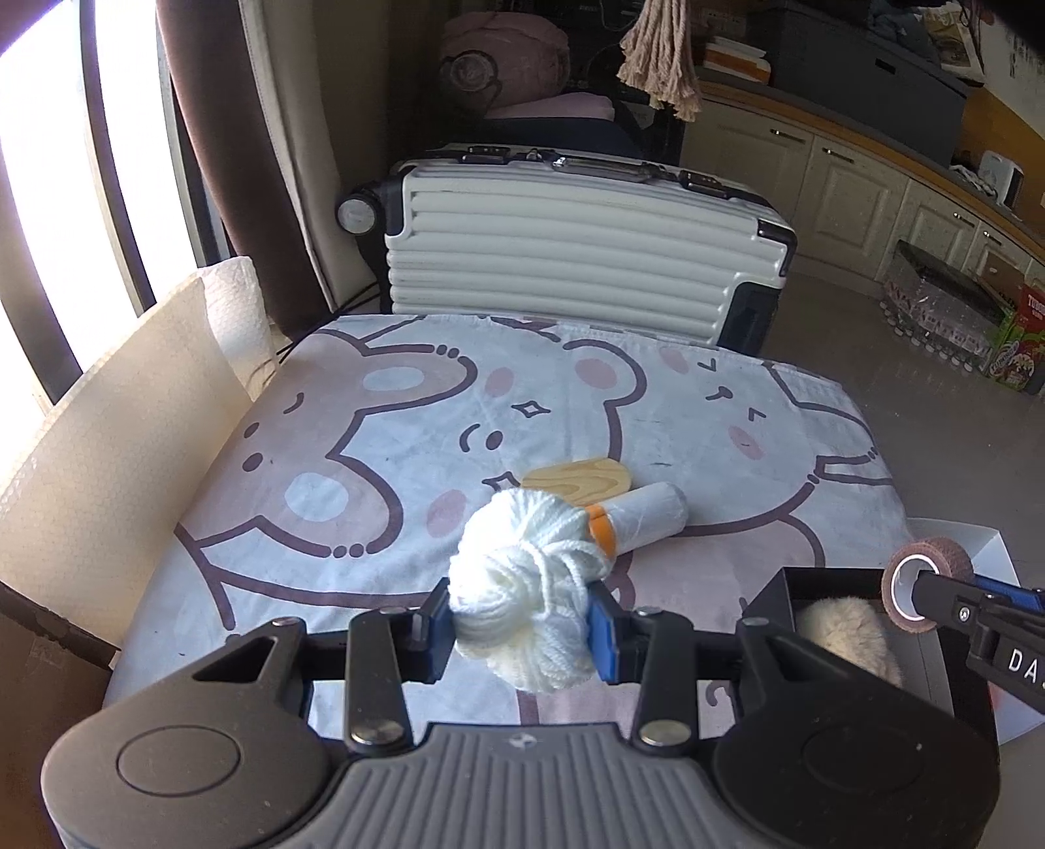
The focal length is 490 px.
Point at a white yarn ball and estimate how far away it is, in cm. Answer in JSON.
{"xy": [524, 564], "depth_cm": 13.6}
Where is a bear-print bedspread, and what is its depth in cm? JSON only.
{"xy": [339, 496], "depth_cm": 40.2}
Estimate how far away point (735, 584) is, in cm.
35.6
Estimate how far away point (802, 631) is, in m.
0.27
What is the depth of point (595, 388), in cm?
50.6
